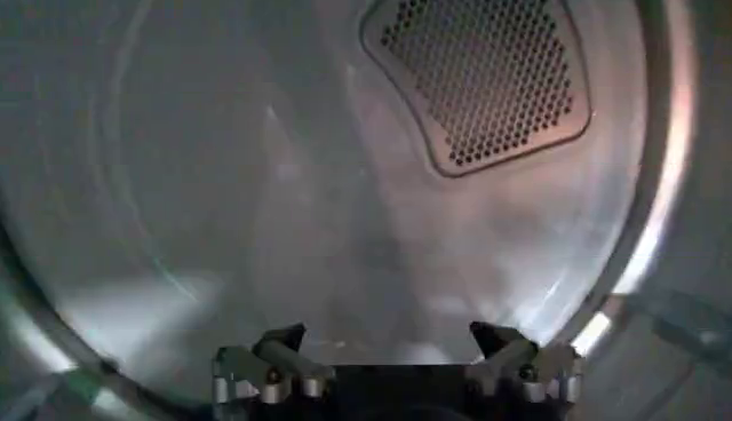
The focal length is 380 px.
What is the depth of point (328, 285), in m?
0.389
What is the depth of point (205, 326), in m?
0.381
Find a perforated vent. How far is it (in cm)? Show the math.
Location: (480, 79)
Edge pixels: (402, 94), (578, 36)
Apparent size = √((578 - 402)² + (94 - 36)²) = 185 px
Physical size ≈ 16.6 cm
Distance from the camera = focal length × physical size / apparent size = 380 × 16.6 / 185 = 34.1 cm
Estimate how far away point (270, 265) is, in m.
0.386
